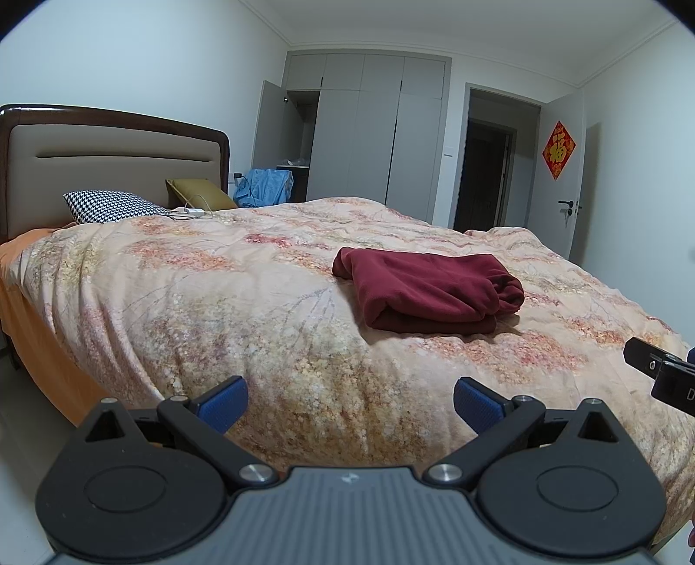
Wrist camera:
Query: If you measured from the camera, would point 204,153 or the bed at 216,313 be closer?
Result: The bed at 216,313.
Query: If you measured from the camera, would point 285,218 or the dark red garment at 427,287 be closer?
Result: The dark red garment at 427,287.
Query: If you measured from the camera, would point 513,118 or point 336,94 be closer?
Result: Point 336,94.
